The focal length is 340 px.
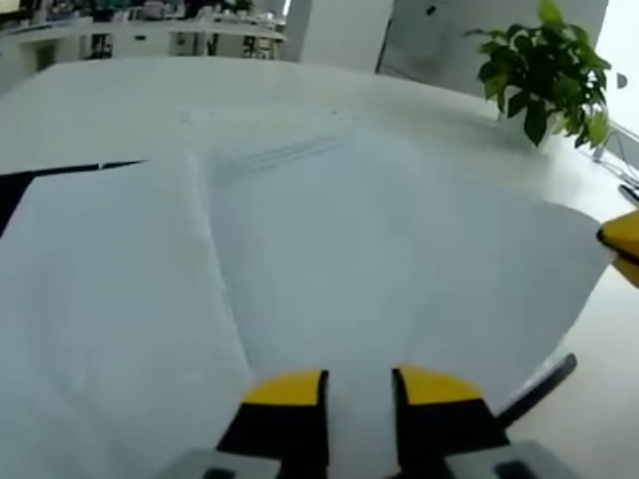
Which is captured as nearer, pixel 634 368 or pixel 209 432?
pixel 209 432

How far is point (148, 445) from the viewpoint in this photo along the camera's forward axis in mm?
108

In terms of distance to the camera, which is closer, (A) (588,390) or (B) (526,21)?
(A) (588,390)

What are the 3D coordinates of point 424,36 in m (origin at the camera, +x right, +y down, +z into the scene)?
(0.986, -1.982, 2.784)

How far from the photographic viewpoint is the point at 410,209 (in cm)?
28.1

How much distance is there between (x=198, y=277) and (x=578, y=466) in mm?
245

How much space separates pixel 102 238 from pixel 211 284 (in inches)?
3.65

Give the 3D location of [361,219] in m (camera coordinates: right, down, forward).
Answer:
(0.032, -0.015, 0.259)

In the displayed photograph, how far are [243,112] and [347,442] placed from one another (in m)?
0.452

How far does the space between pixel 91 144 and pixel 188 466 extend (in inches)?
14.84

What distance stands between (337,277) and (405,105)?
2.060ft

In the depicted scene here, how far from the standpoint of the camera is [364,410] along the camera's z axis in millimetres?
137

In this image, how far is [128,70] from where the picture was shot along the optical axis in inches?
24.68

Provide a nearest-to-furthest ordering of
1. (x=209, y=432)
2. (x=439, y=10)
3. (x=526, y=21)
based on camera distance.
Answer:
(x=209, y=432), (x=526, y=21), (x=439, y=10)

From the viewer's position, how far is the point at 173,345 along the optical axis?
0.494ft

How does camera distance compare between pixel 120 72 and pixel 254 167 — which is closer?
pixel 254 167

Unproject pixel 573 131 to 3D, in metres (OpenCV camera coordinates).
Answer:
(0.614, -0.256, 0.630)

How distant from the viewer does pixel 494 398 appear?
14.4cm

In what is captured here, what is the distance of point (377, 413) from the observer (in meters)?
0.136

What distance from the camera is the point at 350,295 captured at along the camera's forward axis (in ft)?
0.639

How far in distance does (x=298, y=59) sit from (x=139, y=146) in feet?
8.488

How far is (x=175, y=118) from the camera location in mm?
408

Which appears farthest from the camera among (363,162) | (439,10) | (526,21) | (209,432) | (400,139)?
(439,10)
